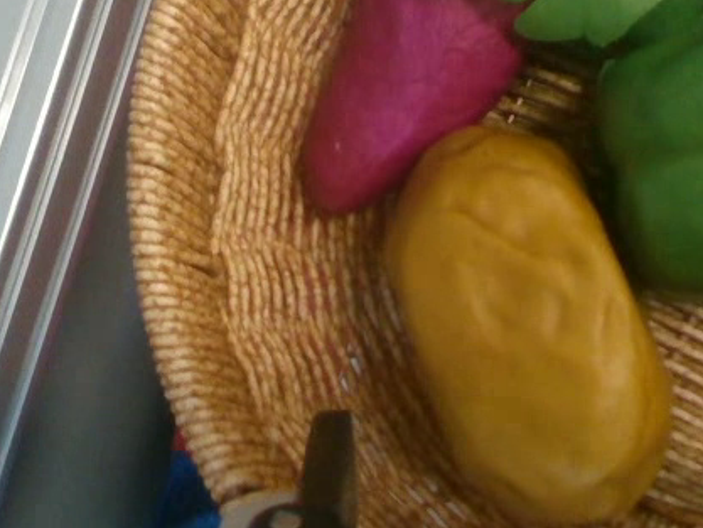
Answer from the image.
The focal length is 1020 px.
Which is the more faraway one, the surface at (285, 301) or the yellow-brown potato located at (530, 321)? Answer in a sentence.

Of the pair the surface at (285, 301) and the yellow-brown potato located at (530, 321), the one farther out is the surface at (285, 301).

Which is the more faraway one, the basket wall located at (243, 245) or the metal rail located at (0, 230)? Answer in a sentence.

Of the pair the basket wall located at (243, 245) and the metal rail located at (0, 230), the one farther out is the metal rail.

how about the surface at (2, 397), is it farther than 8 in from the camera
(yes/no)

yes

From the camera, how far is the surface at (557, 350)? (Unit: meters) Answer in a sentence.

The camera is separated from the surface at (557, 350) by 0.203 m.

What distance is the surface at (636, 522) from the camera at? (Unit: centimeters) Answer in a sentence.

From the viewpoint of this photo, the surface at (636, 522) is 24.8 cm away.

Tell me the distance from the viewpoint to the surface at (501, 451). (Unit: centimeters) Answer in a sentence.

Seen from the camera, the surface at (501, 451) lies at a depth of 20.6 cm.

